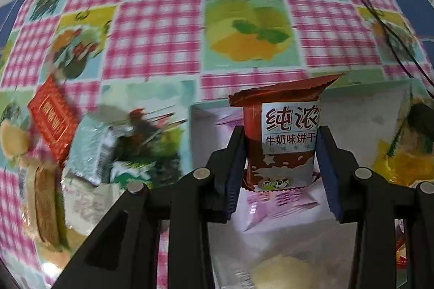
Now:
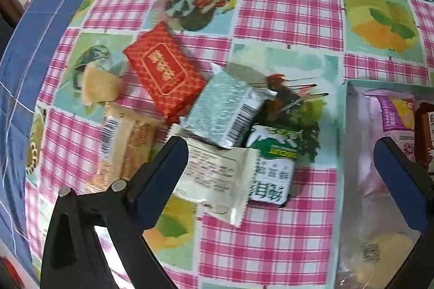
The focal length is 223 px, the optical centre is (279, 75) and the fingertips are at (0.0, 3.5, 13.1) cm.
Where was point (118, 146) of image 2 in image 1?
[29, 191]
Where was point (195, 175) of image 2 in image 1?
[80, 211]
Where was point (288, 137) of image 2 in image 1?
[141, 170]
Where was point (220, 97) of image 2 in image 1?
[87, 139]
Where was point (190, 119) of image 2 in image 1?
[70, 162]
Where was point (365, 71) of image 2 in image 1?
[225, 89]
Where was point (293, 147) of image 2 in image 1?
[147, 179]
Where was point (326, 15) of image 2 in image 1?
[185, 38]
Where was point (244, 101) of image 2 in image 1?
[103, 141]
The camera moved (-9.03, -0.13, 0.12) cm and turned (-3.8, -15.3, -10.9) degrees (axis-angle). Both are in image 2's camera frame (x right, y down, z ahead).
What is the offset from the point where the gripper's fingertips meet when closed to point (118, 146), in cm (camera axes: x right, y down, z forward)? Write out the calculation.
Same point in image 1: (29, 191)
Lens distortion: too large to triangulate
Depth by eye ≈ 14.7 cm
Right of the camera ≈ -13.8 cm
Down from the camera ≈ 6.1 cm
Offset = (right, down, depth) − fingertips = (-13.8, 6.1, 14.7) − (0.0, 3.5, 13.1) = (-13.8, 2.6, 1.6) cm
Between the fingers? no
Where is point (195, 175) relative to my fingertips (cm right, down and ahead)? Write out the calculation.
Same point in image 1: (80, 211)
Lens distortion: too large to triangulate
Depth by eye ≈ 15.4 cm
Right of the camera ≈ -6.6 cm
Down from the camera ≈ 7.9 cm
Offset = (right, down, depth) − fingertips = (-6.6, 7.9, 15.4) − (0.0, 3.5, 13.1) = (-6.6, 4.4, 2.3) cm
Between the fingers? no
